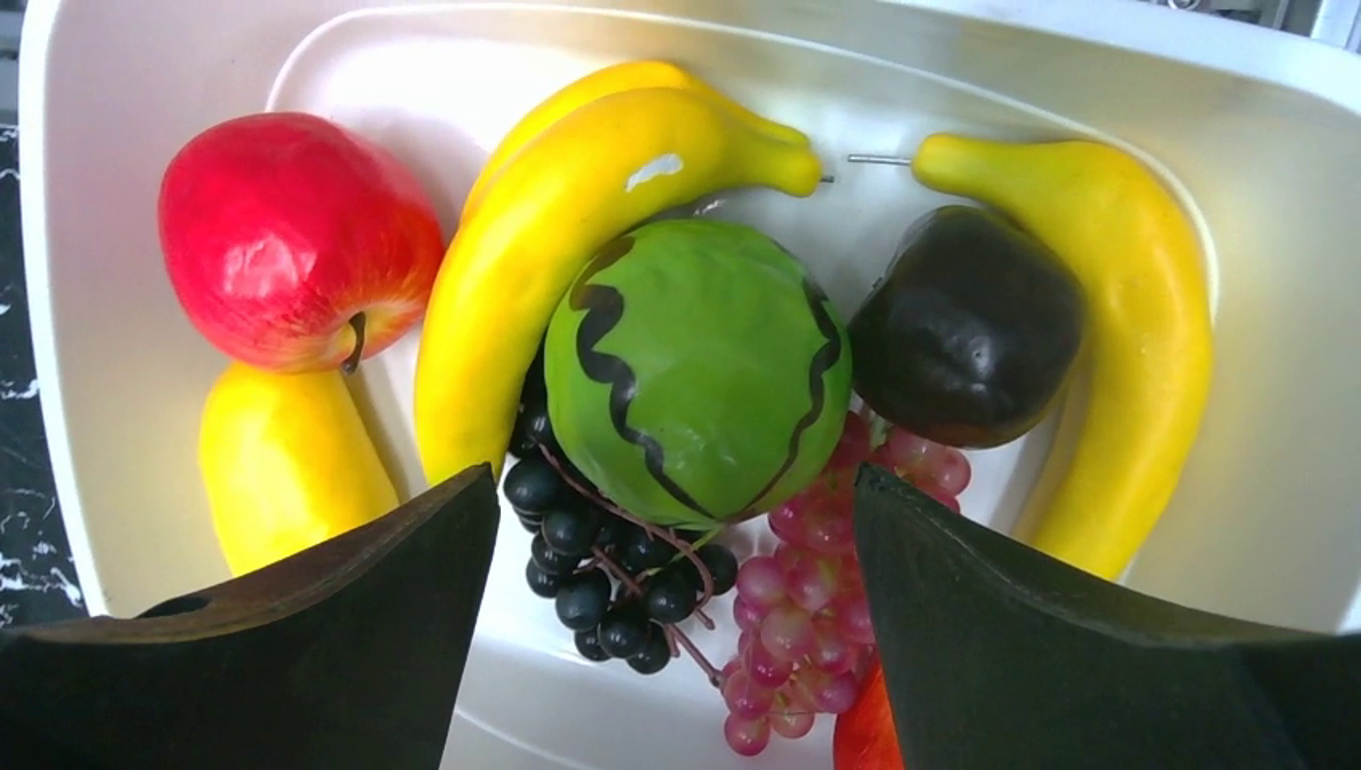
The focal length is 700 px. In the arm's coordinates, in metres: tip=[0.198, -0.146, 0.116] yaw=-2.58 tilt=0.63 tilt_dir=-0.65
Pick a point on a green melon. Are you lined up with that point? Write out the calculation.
Green melon: pixel (694, 369)
Going straight down, the gripper lands at: (687, 456)
Gap right in the picture: about 0.000 m
Gap up in the picture: about 0.020 m
Picture right, in the arm's axes = (cos(yaw), sin(yaw)) = (cos(-2.58), sin(-2.58)) = (-0.846, -0.533)
Picture up, in the arm's axes = (-sin(yaw), cos(yaw)) = (0.533, -0.846)
Move = gap right * picture right + gap up * picture up = 0.000 * (-0.846, -0.533) + 0.020 * (0.533, -0.846) = (0.011, -0.017) m
New position = tip + move = (0.198, -0.146) + (0.011, -0.017) = (0.209, -0.163) m
Length of the move = sqrt(0.011^2 + (-0.017)^2) = 0.02025 m
Lined up (within 0.02 m)? 0.02025 >= 0.02, so no
